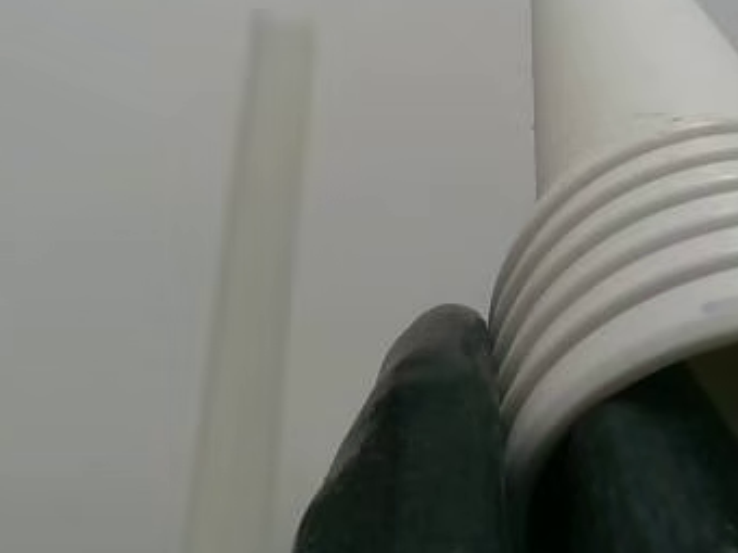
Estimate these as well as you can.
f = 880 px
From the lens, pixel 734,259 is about 6 centimeters away.
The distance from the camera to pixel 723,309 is 6 centimeters.
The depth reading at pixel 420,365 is 7 centimeters.
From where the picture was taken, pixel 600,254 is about 7 centimeters away.
